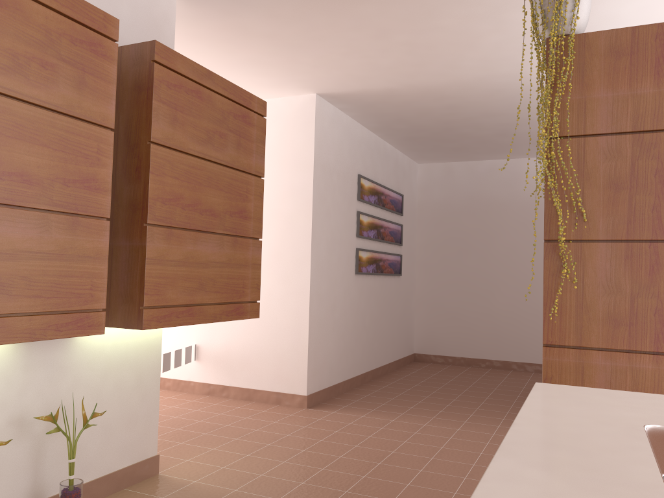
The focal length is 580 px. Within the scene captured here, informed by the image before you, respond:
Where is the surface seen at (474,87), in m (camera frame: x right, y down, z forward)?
(1.08, -1.22, 4.35)

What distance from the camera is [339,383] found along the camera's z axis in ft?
16.6

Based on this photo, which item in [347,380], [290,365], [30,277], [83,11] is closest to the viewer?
[30,277]

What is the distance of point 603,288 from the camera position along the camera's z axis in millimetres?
2128

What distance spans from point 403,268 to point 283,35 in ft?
12.5

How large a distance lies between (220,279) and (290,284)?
5.96 ft

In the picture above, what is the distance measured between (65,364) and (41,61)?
1.24m

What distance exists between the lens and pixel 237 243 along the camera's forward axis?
2.94m

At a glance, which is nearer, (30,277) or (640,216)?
(30,277)

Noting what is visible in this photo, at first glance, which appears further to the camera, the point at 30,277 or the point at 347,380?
the point at 347,380

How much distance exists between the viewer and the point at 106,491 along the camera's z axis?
104 inches

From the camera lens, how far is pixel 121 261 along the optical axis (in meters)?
2.40

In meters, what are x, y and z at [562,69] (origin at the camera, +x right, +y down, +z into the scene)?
(0.87, -0.68, 2.18)

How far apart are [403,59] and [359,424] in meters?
2.53

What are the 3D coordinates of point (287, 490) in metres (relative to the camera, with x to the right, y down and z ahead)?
(-0.21, 1.17, 2.78)

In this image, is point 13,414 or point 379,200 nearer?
point 13,414

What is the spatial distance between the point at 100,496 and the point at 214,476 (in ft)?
1.85

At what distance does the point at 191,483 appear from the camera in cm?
283

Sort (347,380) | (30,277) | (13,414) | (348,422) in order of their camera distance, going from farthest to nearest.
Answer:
(347,380), (348,422), (13,414), (30,277)

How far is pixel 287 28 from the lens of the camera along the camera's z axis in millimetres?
3402

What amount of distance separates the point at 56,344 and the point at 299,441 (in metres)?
1.73

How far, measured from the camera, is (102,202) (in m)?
2.14

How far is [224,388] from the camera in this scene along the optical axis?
4.80m
